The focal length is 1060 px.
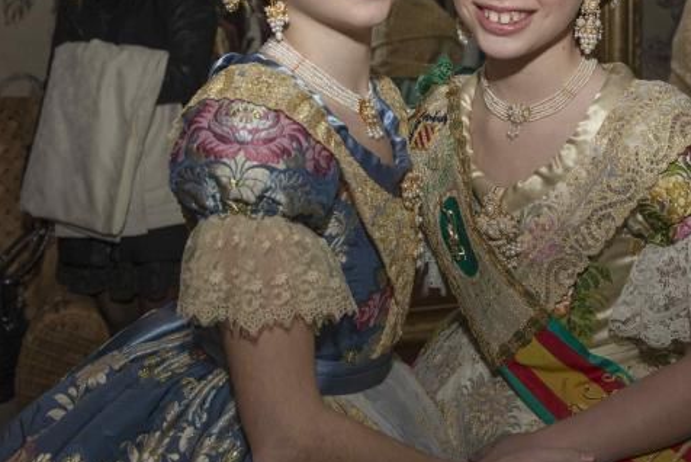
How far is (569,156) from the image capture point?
1044 mm

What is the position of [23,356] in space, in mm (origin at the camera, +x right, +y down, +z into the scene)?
(-712, 275, 2456)

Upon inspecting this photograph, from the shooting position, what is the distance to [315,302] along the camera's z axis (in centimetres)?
90

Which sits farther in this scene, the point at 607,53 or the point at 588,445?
the point at 607,53

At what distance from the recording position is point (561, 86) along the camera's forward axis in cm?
108

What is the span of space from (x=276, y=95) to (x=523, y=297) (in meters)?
0.34

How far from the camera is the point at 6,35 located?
107 inches

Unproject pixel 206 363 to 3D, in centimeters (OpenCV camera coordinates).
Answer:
(-13, 13, 107)

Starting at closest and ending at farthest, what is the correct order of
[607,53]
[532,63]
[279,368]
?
[279,368]
[532,63]
[607,53]

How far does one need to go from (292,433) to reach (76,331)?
5.40 ft

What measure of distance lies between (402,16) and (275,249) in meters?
1.85

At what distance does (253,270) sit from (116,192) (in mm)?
1501

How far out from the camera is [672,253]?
3.25ft

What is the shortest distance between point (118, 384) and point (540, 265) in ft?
1.41

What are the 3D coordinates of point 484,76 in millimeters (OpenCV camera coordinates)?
(154, -172, 1164)

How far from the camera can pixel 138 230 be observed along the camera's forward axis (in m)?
2.36

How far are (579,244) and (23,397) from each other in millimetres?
1750

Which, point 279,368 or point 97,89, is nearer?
point 279,368

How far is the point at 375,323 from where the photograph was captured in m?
1.06

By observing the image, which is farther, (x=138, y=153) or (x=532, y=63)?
(x=138, y=153)

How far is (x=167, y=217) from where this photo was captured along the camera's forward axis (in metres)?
2.36

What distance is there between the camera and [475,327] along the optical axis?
1167mm

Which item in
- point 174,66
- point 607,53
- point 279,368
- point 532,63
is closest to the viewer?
point 279,368
